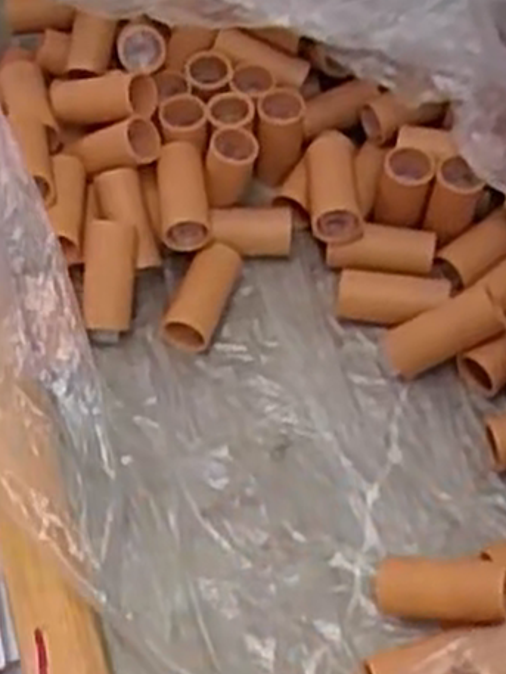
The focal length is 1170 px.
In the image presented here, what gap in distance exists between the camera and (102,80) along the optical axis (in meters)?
0.520

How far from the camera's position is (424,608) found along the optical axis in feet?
1.364

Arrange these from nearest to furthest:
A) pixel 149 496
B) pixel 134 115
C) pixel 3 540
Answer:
1. pixel 3 540
2. pixel 149 496
3. pixel 134 115

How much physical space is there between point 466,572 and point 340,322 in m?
0.131

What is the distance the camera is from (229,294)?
0.507 m

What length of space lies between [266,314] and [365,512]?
101 mm

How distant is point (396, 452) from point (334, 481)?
2.8cm

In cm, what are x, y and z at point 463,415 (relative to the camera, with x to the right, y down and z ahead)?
(8.5, 3.2, 48.3)

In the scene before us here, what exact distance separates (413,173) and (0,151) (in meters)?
0.171

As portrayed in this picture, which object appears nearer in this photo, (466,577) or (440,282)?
(466,577)

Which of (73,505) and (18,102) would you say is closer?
(73,505)

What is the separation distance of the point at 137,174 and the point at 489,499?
0.659 ft

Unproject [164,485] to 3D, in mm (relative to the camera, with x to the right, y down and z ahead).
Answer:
(-35, 58, 461)

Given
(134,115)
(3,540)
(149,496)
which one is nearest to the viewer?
(3,540)

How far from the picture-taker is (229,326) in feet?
1.643

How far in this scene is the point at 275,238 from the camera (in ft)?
1.683

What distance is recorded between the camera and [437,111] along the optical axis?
1.679 ft

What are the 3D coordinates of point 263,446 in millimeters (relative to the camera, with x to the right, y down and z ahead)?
(4, 44, 473)

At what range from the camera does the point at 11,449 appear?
42.4 cm

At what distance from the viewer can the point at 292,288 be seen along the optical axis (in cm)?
51.8

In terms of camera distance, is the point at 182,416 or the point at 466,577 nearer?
the point at 466,577

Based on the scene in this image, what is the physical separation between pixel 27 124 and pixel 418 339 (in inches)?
7.68

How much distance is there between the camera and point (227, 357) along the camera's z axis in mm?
495
